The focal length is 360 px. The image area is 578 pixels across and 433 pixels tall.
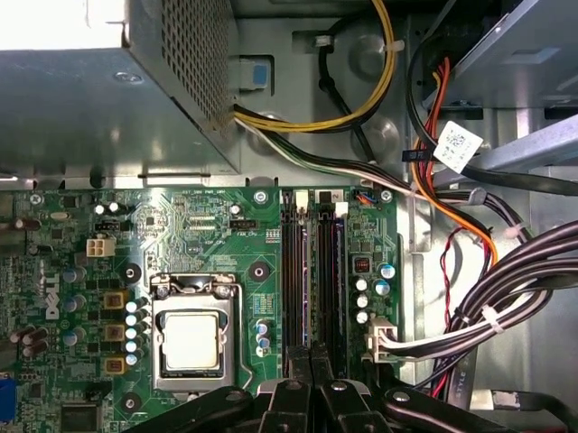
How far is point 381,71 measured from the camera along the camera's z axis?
0.712ft

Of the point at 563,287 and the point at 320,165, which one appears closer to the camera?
the point at 563,287

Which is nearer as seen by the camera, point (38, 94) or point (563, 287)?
point (38, 94)

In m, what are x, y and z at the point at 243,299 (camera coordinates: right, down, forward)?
(-0.025, 0.045, 0.204)

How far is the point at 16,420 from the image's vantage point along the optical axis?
0.664 ft

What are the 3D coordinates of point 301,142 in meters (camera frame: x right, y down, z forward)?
(0.008, -0.046, 0.211)

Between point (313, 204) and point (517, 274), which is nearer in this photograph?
point (517, 274)

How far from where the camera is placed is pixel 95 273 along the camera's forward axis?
205 mm

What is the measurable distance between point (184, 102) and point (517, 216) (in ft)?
0.506

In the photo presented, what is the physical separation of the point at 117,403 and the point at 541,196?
282 millimetres

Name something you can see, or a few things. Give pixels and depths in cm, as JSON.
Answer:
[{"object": "power supply", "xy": [118, 90], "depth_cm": 8.8}]

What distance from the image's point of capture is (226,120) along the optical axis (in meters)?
0.171

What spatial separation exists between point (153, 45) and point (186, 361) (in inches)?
6.63

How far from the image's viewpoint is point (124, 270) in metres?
0.205

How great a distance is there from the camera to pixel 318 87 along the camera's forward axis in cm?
21.8

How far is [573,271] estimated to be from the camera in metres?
0.127

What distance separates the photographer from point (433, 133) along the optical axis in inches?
6.68

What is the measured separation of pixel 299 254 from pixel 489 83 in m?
0.130
